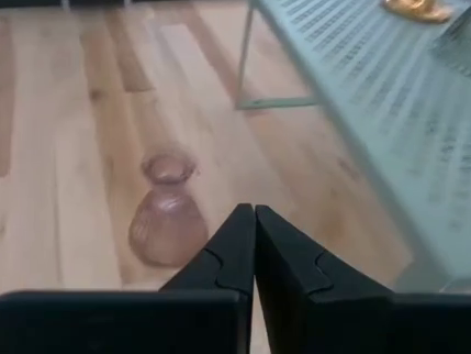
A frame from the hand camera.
Prompt: How far must the end effector move forward until its tips are level with the gold holder @ x=415, y=3? Use inches. Just the number.
Response: 11

Prompt: On the wrist camera, does the arm need to shift up or down to be pointed dead at the gold holder @ x=415, y=3?
Response: up

Prompt: can u tell if the gold holder @ x=415, y=3 is left or right of gripper
Response: right

